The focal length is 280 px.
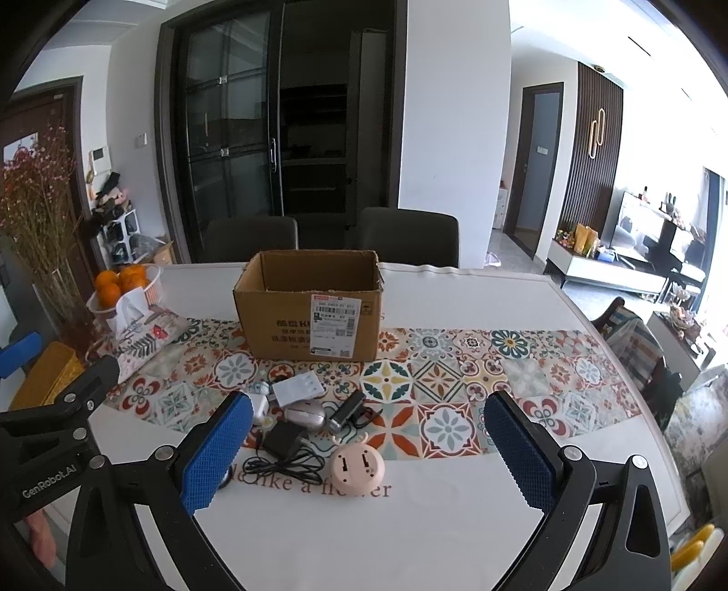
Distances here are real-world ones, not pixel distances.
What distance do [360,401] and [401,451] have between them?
0.322 feet

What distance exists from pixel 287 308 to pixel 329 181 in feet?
8.693

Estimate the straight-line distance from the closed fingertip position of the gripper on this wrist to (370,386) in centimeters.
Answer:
34.2

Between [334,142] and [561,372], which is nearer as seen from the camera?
[561,372]

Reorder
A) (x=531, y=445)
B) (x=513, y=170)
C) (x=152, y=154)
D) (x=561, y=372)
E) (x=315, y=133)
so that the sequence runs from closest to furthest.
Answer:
1. (x=531, y=445)
2. (x=561, y=372)
3. (x=152, y=154)
4. (x=315, y=133)
5. (x=513, y=170)

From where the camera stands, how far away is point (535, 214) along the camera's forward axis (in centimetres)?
308.4

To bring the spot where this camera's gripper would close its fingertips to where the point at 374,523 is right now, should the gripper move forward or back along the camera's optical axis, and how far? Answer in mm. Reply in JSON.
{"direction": "forward", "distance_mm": 148}

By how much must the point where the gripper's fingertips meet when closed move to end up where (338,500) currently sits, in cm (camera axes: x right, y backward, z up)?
(-3.9, -17.1, -20.4)

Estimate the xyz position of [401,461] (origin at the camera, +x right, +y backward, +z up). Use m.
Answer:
(0.047, -0.349, -0.206)

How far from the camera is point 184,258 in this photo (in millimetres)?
1744

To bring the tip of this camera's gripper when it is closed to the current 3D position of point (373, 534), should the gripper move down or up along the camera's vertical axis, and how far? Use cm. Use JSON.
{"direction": "down", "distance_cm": 23.3}

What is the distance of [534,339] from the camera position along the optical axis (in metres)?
0.563

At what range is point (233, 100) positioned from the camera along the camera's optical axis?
1194 mm

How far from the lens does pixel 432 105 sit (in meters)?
1.164

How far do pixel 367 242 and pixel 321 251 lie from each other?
0.479m

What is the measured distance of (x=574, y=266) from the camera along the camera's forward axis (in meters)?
2.057

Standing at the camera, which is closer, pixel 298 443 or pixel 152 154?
pixel 298 443

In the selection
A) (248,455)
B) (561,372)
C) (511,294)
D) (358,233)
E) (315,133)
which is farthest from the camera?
(315,133)

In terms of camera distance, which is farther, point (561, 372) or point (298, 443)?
point (561, 372)

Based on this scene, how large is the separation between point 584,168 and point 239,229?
2951 millimetres

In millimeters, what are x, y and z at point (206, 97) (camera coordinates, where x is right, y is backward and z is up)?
(-1018, -1149, 1362)

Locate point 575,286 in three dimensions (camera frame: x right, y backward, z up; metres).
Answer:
(2.107, -2.280, 0.271)

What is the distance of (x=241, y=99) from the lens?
119.8cm

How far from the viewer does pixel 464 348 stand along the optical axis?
0.541 m

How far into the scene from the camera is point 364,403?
1.412 ft

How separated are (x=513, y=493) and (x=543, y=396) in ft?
0.687

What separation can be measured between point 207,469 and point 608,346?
0.830m
